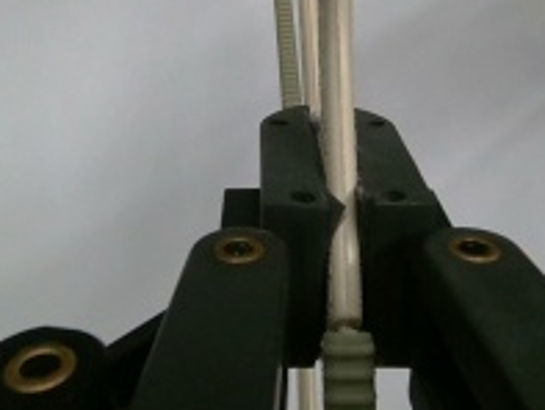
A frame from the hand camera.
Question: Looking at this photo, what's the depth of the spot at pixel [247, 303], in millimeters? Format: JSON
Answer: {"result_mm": 69}

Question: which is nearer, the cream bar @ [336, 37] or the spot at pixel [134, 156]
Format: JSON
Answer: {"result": "cream bar @ [336, 37]"}

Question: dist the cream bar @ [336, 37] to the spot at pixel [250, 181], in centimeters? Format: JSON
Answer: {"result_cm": 16.4}

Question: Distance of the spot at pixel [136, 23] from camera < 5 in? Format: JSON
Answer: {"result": false}

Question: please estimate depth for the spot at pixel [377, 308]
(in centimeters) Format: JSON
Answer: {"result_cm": 8.8}

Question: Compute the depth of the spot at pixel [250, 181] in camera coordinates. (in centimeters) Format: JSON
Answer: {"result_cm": 25.1}

